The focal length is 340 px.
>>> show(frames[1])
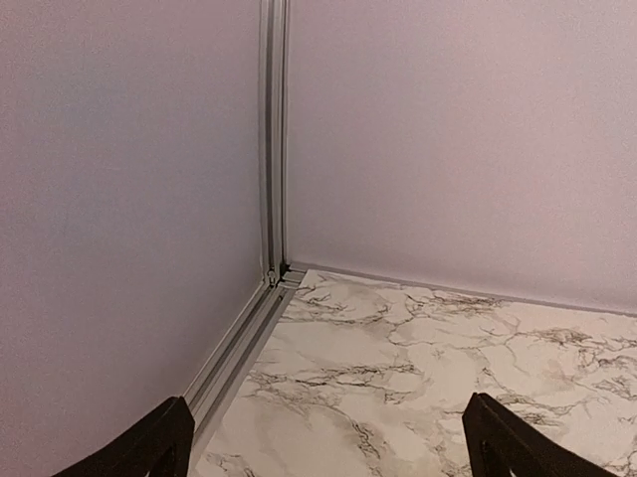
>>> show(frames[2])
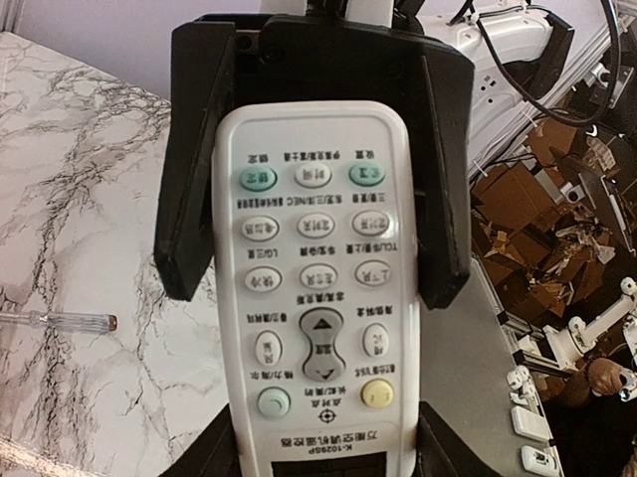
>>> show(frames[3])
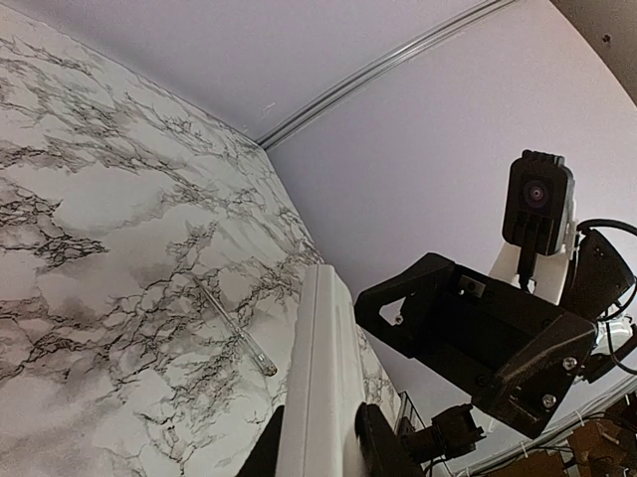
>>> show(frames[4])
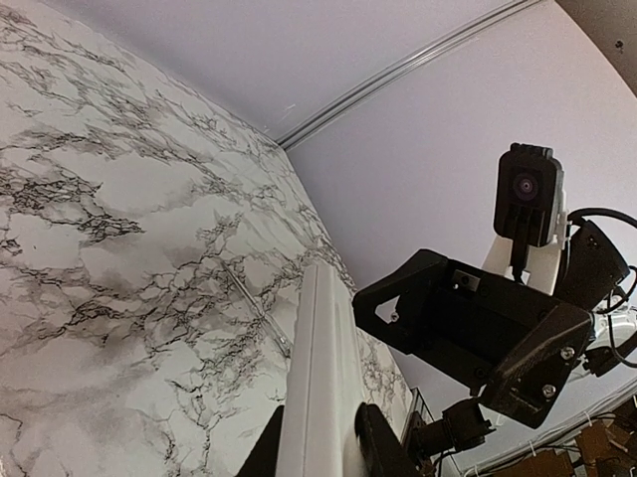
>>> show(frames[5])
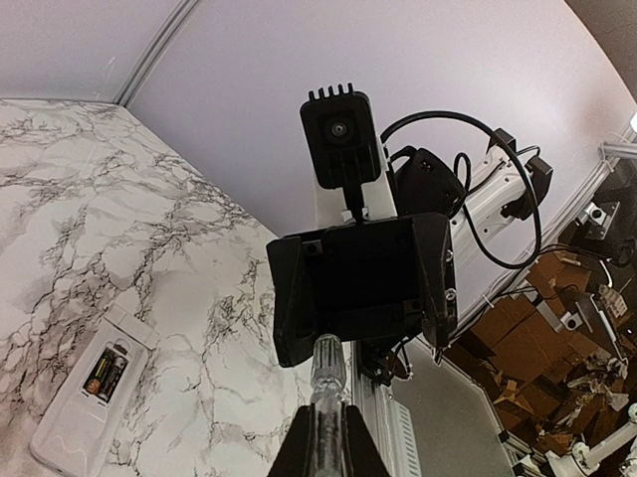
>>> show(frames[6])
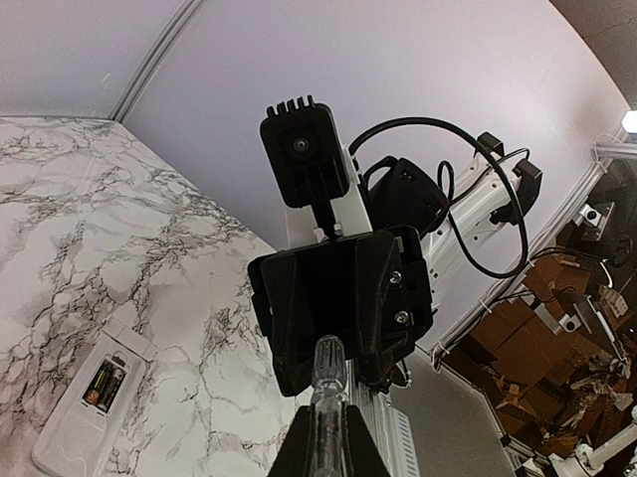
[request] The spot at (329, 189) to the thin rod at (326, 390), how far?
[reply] ~10.2 cm
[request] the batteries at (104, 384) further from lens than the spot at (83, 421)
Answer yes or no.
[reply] yes
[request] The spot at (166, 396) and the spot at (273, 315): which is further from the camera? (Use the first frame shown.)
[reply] the spot at (273, 315)
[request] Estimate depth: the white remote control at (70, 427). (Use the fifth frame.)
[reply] ~16.0 cm
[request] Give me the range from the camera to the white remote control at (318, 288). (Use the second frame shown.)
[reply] ~7.4 cm
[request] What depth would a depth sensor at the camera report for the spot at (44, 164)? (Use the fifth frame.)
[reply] ~32.1 cm
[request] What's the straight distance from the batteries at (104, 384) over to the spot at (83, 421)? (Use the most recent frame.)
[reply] ~4.2 cm
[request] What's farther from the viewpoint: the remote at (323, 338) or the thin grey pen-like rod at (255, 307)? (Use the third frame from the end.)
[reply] the thin grey pen-like rod
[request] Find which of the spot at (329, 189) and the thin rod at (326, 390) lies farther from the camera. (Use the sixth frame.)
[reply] the spot at (329, 189)
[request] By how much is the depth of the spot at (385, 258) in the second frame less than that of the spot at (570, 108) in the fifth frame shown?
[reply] 54.6 cm
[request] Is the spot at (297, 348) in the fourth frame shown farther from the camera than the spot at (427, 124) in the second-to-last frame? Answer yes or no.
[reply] no
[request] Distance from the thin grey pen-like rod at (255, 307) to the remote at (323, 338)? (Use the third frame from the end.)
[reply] ~28.1 cm
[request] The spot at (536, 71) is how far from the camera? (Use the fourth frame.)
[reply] ~68.8 cm
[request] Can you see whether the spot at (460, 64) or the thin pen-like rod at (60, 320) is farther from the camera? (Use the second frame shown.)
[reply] the thin pen-like rod at (60, 320)
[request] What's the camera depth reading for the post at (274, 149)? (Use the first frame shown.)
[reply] ~45.9 cm
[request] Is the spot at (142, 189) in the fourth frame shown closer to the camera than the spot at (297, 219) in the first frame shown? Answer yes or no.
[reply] yes
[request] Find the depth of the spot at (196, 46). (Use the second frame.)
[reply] ~8.0 cm
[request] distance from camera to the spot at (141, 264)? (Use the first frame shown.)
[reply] ~24.7 cm
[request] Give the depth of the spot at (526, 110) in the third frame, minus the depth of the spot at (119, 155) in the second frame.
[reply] 32.2 cm
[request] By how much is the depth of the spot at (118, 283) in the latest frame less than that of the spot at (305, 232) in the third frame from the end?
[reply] 33.6 cm
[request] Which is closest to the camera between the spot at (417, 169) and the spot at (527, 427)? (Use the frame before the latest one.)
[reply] the spot at (417, 169)
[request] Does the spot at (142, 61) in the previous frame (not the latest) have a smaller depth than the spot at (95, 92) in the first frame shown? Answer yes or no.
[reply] no
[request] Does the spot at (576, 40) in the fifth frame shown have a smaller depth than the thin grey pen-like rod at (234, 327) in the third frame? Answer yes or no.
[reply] no
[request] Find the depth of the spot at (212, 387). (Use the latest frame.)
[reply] ~30.5 cm
